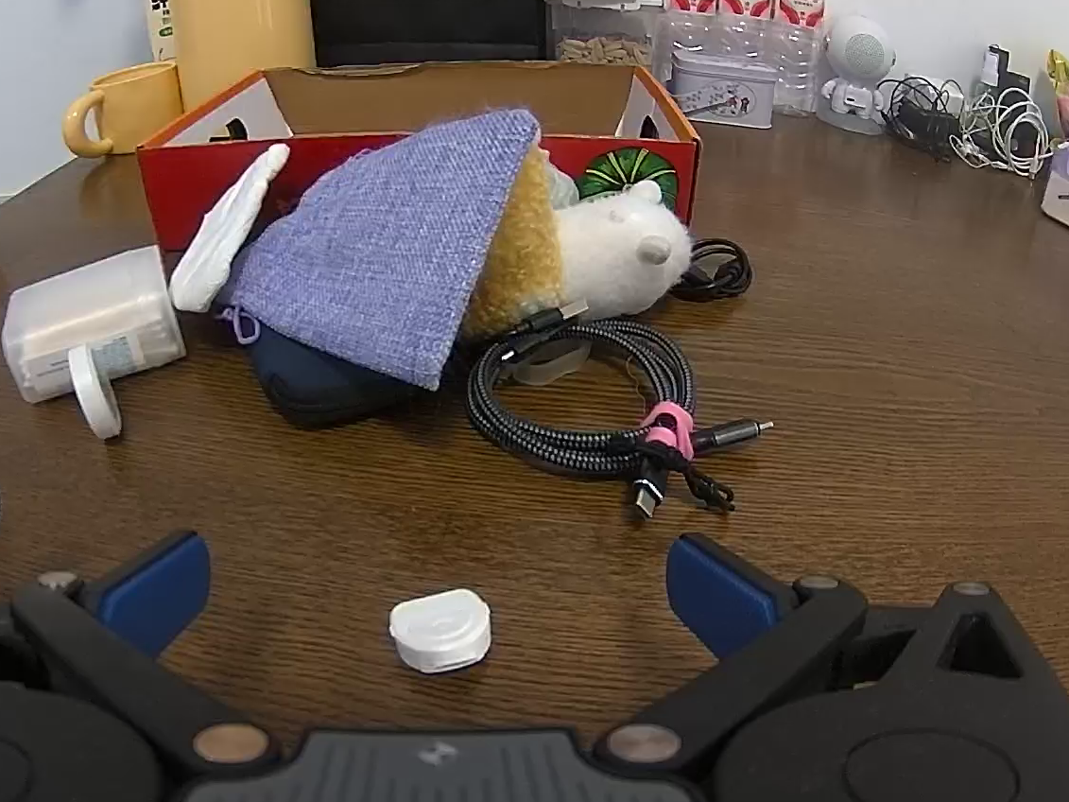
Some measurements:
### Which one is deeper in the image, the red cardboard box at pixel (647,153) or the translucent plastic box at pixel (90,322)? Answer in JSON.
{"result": "red cardboard box"}

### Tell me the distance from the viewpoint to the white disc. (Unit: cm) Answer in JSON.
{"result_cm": 25.2}

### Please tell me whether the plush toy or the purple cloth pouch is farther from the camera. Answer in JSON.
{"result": "plush toy"}

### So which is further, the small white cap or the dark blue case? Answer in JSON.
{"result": "dark blue case"}

